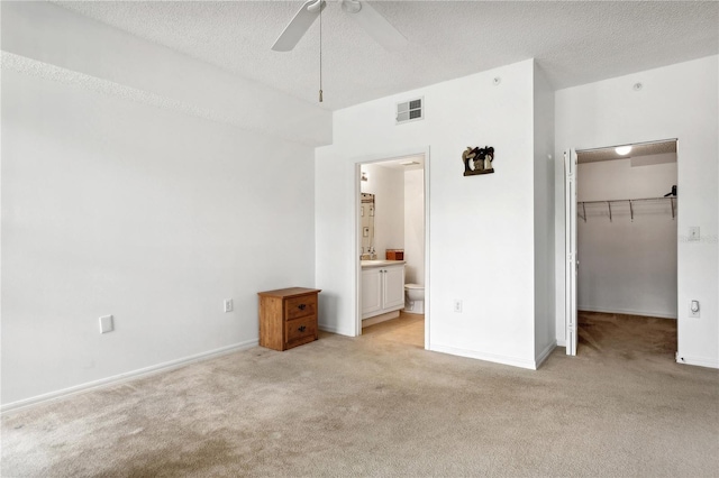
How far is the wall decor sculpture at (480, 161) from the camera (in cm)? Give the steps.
Edges: (461, 157), (494, 157)
Actual span ≈ 30.3 cm
Span in pixels = 494 − 461 = 33 px
Focal length ≈ 410 px
Distance = focal length × actual span ÷ span in pixels = 410 × 30.3 ÷ 33 = 376.5 cm
